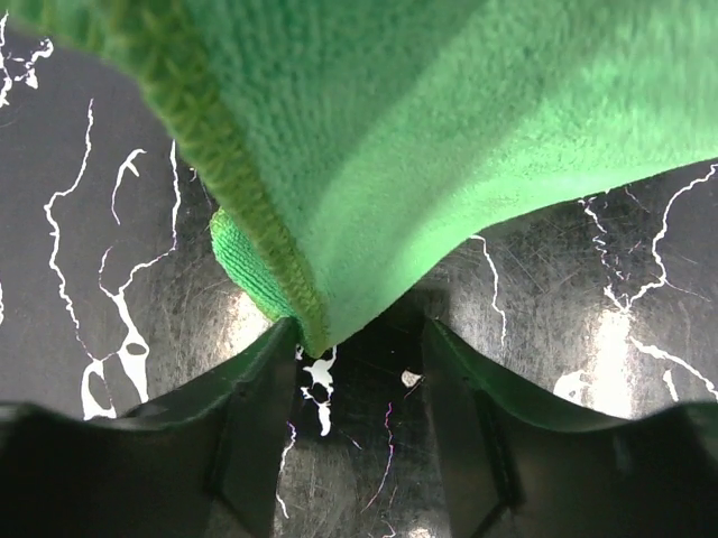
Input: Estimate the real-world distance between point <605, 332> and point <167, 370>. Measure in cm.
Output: roughly 15 centimetres
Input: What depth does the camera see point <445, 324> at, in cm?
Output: Maybe 15 centimetres.
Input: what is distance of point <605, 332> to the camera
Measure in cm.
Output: It's about 15 centimetres away.
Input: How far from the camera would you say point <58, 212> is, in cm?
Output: It's roughly 16 centimetres from the lens.
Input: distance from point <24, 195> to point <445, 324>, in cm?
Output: Around 16 centimetres.
